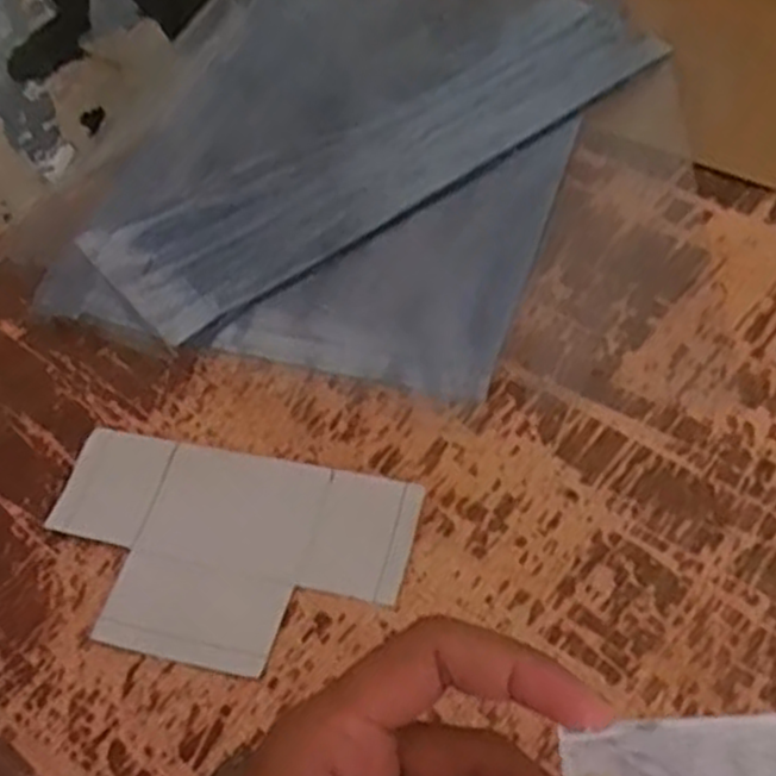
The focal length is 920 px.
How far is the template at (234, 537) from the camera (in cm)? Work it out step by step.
Opposite edges: (44, 525), (400, 588)
True size ≈ 16.2 cm
Apparent size = √((400 − 44)² + (588 − 525)²) = 362 px
Depth = focal length × true size ÷ apparent size = 920 × 16.2 ÷ 362 = 41.2 cm
